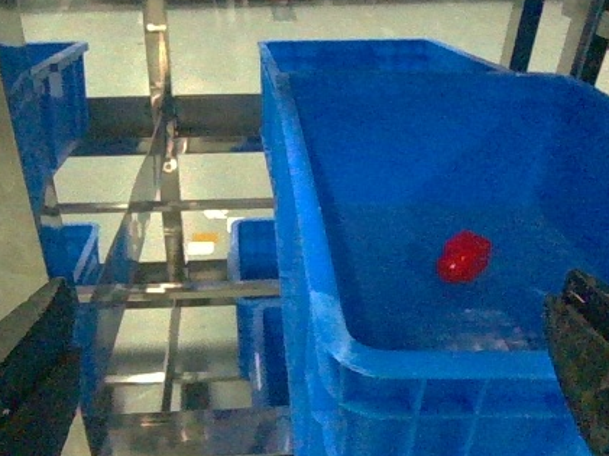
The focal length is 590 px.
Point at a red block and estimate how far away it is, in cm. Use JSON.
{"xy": [463, 261], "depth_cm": 55.7}
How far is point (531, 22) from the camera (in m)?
1.019
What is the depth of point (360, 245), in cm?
62.1
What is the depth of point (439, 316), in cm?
52.4
